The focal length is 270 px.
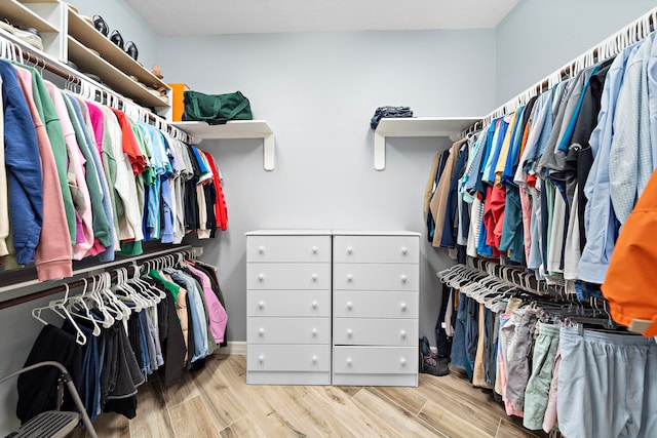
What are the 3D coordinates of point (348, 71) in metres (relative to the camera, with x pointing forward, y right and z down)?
(2.30, 0.17, -1.25)

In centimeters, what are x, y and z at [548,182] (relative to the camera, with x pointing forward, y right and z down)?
(107, 87, -15)

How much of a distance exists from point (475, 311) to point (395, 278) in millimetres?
566

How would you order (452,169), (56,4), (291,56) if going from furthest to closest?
(291,56), (452,169), (56,4)

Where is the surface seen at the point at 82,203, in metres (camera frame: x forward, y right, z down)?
(1.06, -0.96, -0.06)

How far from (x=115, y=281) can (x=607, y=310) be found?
2.41 m

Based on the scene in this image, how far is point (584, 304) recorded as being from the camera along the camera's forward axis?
133 cm

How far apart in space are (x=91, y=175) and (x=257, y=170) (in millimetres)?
1292

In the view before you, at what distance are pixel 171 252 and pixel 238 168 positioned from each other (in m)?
0.85

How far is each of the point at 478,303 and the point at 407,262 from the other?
521 millimetres

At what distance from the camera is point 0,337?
3.88 feet

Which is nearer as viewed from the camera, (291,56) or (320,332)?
(320,332)

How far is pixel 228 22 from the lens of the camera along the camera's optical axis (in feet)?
7.16

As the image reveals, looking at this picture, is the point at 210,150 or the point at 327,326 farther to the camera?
the point at 210,150

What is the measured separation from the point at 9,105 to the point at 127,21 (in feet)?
5.31

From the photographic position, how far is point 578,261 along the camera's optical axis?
3.11 feet

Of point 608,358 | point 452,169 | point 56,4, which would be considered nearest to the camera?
point 608,358

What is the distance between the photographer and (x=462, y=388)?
182 centimetres

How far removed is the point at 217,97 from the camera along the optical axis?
2.04 metres

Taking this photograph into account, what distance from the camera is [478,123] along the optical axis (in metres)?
1.96

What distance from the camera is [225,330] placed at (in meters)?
2.26

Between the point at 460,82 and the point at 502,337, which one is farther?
the point at 460,82

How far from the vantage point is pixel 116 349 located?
4.30 feet
